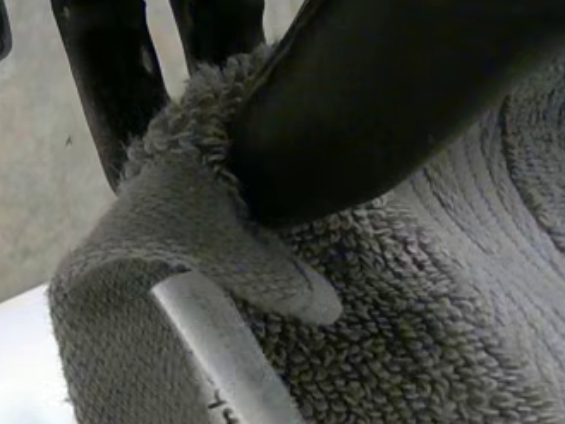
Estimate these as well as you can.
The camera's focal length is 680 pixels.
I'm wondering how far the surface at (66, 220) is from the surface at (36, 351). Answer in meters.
0.153 meters

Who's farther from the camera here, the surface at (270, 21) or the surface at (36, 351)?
the surface at (270, 21)

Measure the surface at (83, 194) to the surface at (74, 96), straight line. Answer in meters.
0.078 meters

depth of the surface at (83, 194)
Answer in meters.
0.532 meters

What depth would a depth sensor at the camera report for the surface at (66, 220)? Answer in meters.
0.528 meters

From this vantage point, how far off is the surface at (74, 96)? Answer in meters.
0.517 meters

